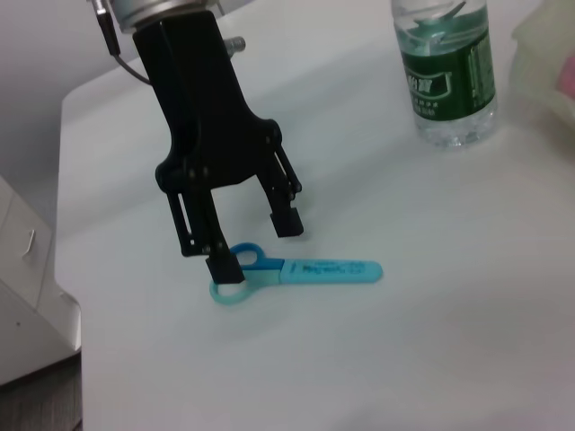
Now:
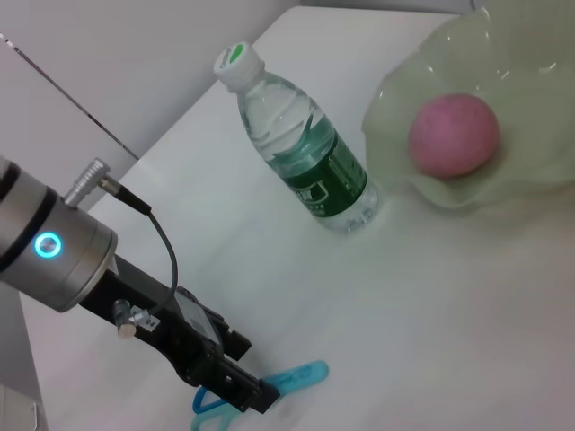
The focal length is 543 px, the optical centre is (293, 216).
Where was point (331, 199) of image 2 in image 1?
[451, 100]
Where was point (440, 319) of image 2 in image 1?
[532, 264]
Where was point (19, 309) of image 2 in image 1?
[59, 122]
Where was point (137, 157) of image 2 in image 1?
[224, 11]
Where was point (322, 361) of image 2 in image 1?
[377, 263]
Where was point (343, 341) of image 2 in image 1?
[407, 252]
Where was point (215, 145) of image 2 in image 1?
[317, 22]
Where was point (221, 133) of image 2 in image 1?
[327, 12]
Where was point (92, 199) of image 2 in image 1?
hidden
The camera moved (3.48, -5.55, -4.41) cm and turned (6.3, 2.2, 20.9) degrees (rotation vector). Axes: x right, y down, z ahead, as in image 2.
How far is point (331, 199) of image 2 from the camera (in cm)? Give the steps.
Match in image 1: (451, 100)
Lens distortion: small
Without the rotation = (451, 100) rotated by (-6.3, -2.2, -20.9) degrees = (386, 118)
Disparity in y = 118 - 199 = -81 px
Pixels from centre = 118 - 216 = -98 px
Depth = (focal length * move down - pixels from centre * move ahead) / disparity = (543 * (-5.55) - (-98) * (-4.41)) / (-81) = (-3013.65 - 432.18) / (-81) = -3445.83 / (-81) = 42.5 cm
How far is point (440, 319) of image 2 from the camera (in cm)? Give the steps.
Match in image 1: (532, 264)
Lens distortion: small
Without the rotation = (532, 264) rotated by (-6.3, -2.2, -20.9) degrees = (522, 238)
Disparity in x = 522 - 440 = 82 px
Pixels from centre = 522 - 293 = 229 px
Depth = (focal length * move right - pixels from centre * move ahead) / disparity = (543 * 3.48 - 229 * (-4.41)) / 82 = (1889.64 - (-1009.89)) / 82 = 2899.53 / 82 = 35.4 cm
